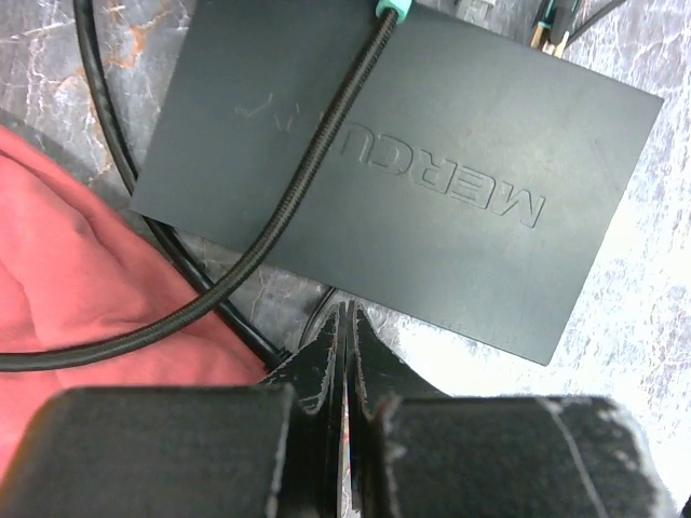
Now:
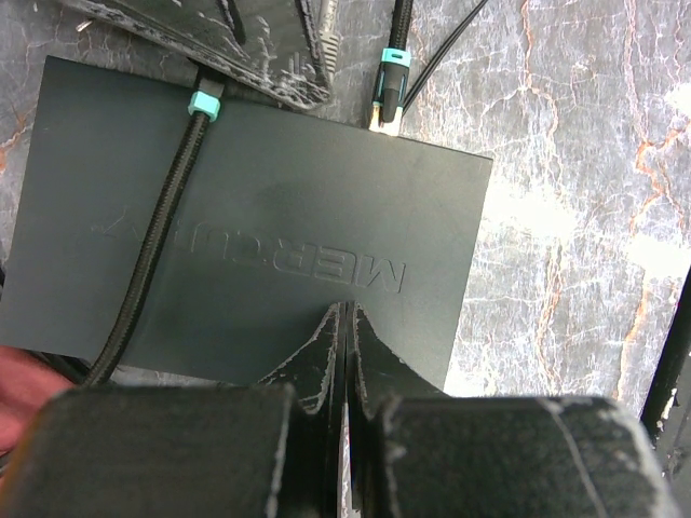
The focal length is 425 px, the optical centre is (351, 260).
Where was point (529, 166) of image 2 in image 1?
[676, 120]
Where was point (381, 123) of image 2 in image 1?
[545, 45]
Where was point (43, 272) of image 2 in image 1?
[181, 152]
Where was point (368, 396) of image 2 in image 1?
on the gripper
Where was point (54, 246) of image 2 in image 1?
[195, 127]
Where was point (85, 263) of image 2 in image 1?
[223, 149]
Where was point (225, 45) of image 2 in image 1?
out of view
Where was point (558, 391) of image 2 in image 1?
[661, 361]
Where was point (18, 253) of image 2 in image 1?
[160, 129]
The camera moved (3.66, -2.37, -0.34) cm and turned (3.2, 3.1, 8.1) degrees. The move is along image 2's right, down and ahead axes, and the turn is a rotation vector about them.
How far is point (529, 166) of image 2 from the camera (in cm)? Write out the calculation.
In image 1: (676, 120)
Lens distortion: small
With the camera's turn undone = (676, 120) rotated by (-3.2, -3.1, -8.1) degrees = (616, 110)
Shift in x = 616 - 529 = 87 px
Pixels from centre = 616 - 351 = 265 px
Depth = (focal length * move right - pixels from centre * move ahead) / shift = (425 * 3.66 - 265 * (-0.34)) / 87 = (1555.5 - (-90.1)) / 87 = 1645.6 / 87 = 18.9 cm
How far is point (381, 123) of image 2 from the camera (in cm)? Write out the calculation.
In image 1: (545, 45)
Lens distortion: small
With the camera's turn undone = (545, 45) rotated by (-3.2, -3.1, -8.1) degrees = (484, 56)
Shift in x = 484 - 381 = 103 px
Pixels from centre = 484 - 351 = 133 px
Depth = (focal length * move right - pixels from centre * move ahead) / shift = (425 * 3.66 - 133 * (-0.34)) / 103 = (1555.5 - (-45.22)) / 103 = 1600.72 / 103 = 15.5 cm
